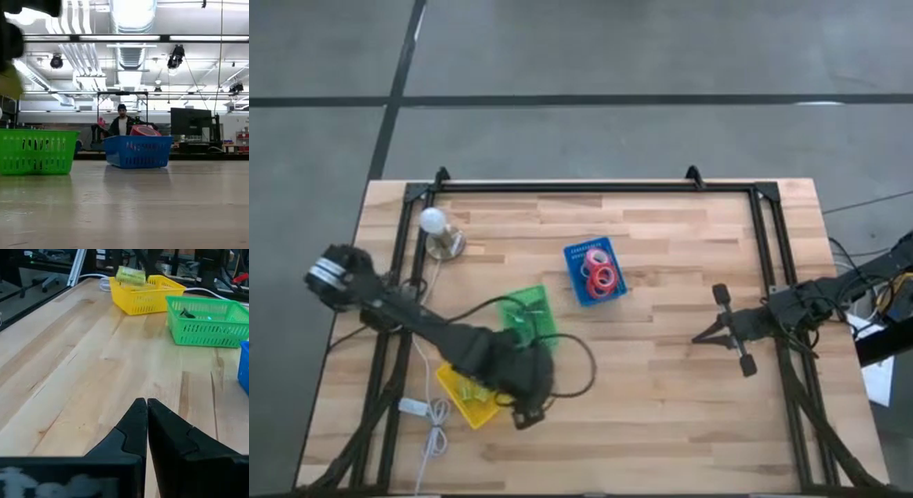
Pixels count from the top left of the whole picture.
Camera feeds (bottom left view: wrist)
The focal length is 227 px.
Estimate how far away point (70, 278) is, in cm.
64.6
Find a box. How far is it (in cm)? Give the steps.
Pixel: (131, 276)
Edge pixels: (116, 272), (145, 279)
Span in the image = sqrt((145 - 116)^2 + (279 - 272)^2) = 30 px
Physical span ≈ 6.5 cm
Depth = focal length * physical span / span in the image = 227 * 6.5 / 30 = 49.2 cm
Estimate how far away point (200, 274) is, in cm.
66.3
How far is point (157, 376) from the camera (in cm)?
33.0
